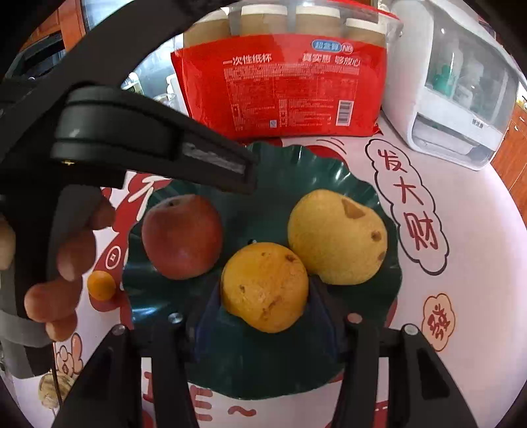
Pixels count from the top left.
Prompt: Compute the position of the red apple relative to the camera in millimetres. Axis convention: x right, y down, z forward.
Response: -54, 5, 124

